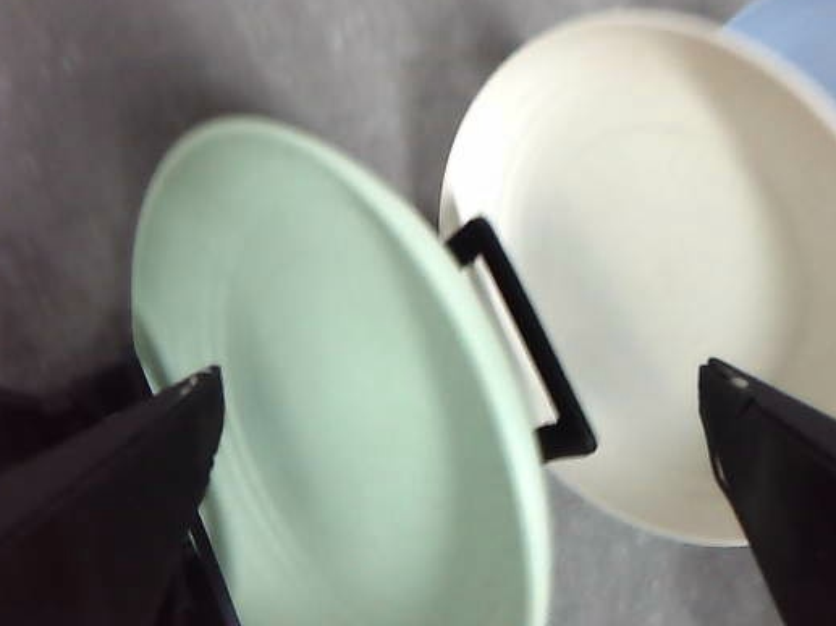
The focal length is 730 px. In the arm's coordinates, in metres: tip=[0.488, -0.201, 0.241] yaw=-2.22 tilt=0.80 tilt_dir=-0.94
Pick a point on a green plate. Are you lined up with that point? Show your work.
Green plate: pixel (340, 385)
Going straight down, the gripper lands at: (364, 458)
Gap right in the image ≈ -0.010 m
Gap up in the image ≈ 0.021 m
Image right, in the arm's axes = (cos(yaw), sin(yaw)) = (cos(-2.22), sin(-2.22)) = (-0.605, -0.797)
Image up, in the arm's axes = (-sin(yaw), cos(yaw)) = (0.797, -0.605)
Move = gap right × image right + gap up × image up = -0.010 × (-0.605, -0.797) + 0.021 × (0.797, -0.605) = (0.023, -0.005) m
Goal = tip + move = (0.488, -0.201) + (0.023, -0.005) = (0.511, -0.206) m
Length of the move = √(0.023² + (-0.005)²) = 0.024 m
Lined up (within 0.02 m)? 0.024 ≥ 0.02, so no
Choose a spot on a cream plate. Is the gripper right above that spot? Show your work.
Cream plate: pixel (694, 288)
Going straight down, the gripper lands at: (364, 458)
Gap right in the image ≈ 0.120 m
Gap up in the image ≈ 0.062 m
Image right, in the arm's axes = (cos(yaw), sin(yaw)) = (cos(-2.22), sin(-2.22)) = (-0.605, -0.797)
Image up, in the arm's axes = (-sin(yaw), cos(yaw)) = (0.797, -0.605)
Move = gap right × image right + gap up × image up = 0.120 × (-0.605, -0.797) + 0.062 × (0.797, -0.605) = (-0.023, -0.133) m
Goal = tip + move = (0.488, -0.201) + (-0.023, -0.133) = (0.465, -0.334) m
Length of the move = √((-0.023)² + (-0.133)²) = 0.135 m
Lined up (within 0.02 m)? 0.135 ≥ 0.02, so no
